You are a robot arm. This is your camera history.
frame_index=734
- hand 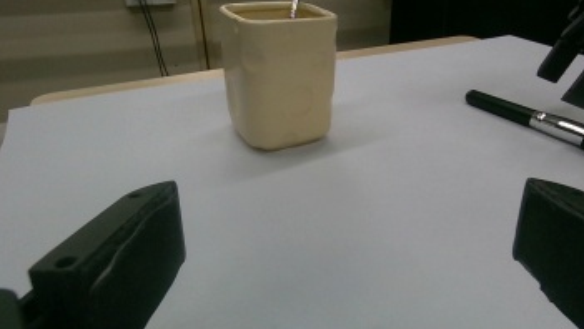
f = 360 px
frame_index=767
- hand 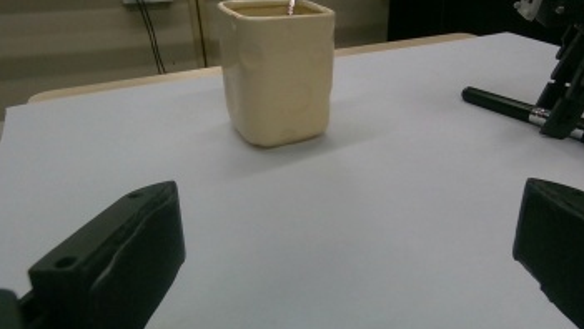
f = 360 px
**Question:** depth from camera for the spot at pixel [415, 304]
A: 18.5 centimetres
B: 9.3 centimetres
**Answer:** A

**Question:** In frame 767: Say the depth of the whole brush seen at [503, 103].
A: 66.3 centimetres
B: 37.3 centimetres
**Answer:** B

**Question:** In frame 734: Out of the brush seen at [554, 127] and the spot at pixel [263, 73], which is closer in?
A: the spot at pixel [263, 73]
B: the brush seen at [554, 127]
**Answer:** A

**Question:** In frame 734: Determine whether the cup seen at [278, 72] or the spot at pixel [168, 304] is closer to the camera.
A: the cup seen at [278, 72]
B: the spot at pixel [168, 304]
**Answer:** B

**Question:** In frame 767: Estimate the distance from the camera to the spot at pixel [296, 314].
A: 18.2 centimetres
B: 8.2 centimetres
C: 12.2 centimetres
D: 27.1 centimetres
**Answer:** A

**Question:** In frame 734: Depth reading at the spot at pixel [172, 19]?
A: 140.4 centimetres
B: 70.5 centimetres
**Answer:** A

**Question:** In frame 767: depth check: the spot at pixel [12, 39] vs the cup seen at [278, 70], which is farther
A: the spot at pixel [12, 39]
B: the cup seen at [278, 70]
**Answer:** A

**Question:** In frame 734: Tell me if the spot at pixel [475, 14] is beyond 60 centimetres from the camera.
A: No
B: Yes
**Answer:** B

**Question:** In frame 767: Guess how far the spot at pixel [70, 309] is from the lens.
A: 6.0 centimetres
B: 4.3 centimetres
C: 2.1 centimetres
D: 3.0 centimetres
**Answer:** A

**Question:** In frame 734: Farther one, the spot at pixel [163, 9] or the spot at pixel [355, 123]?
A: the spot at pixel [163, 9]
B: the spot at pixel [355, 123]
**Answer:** A

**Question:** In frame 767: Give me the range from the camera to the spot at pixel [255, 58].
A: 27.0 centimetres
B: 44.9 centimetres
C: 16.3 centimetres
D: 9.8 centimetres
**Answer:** A

